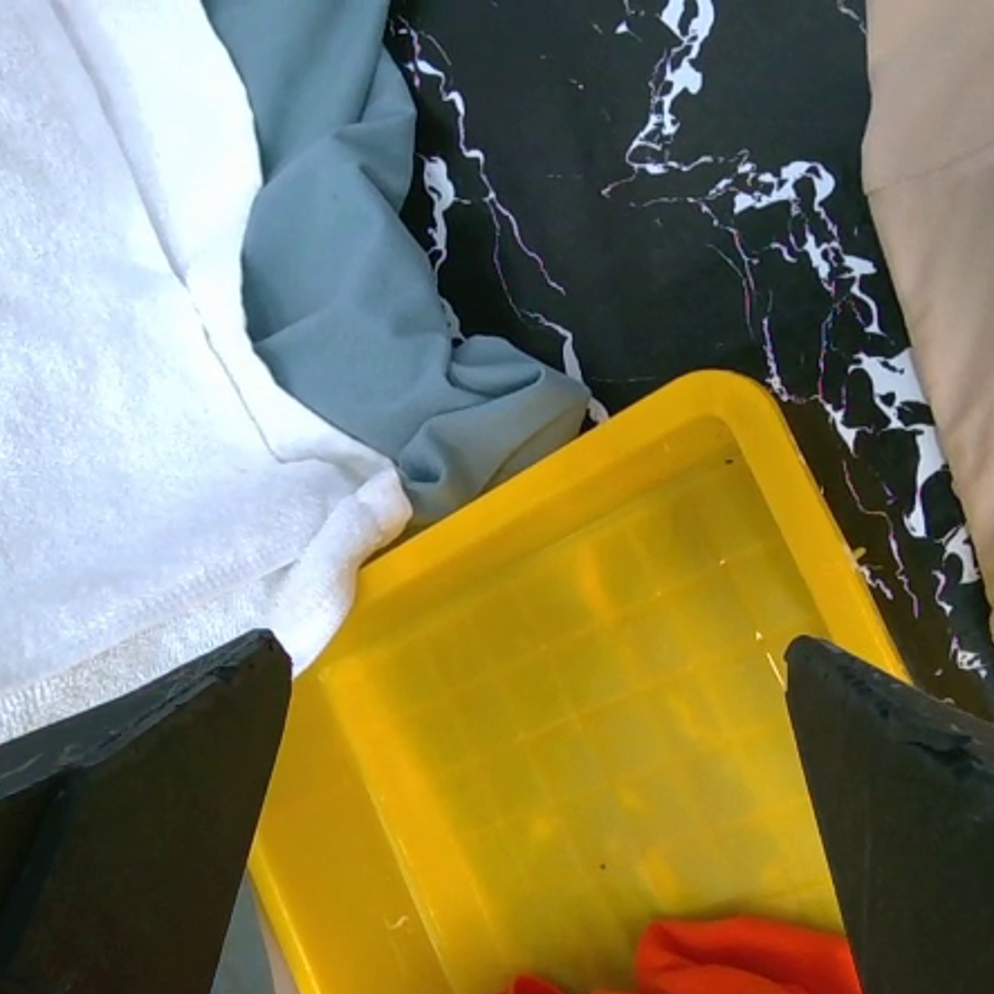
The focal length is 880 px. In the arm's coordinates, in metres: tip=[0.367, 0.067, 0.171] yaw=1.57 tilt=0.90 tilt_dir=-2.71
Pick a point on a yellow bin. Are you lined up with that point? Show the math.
Yellow bin: at (537, 752)
Going straight down, the gripper lands at: (764, 574)
Offset right in the image: about -0.084 m
Offset up in the image: about -0.073 m
Image right, in the arm's axes = (cos(yaw), sin(yaw)) = (cos(1.57), sin(1.57)) = (0.001, 1.000)
Image up, in the arm's axes = (-sin(yaw), cos(yaw)) = (-1.000, 0.001)
Move = offset right * image right + offset up * image up = -0.084 * (0.001, 1.000) + (-0.073) * (-1.000, 0.001) = (0.073, -0.084) m
New position = tip + move = (0.367, 0.067) + (0.073, -0.084) = (0.440, -0.017) m
Distance to move = sqrt(0.073^2 + (-0.084)^2) = 0.111 m
Lined up (within 0.02 m)? 0.111 >= 0.02, so no
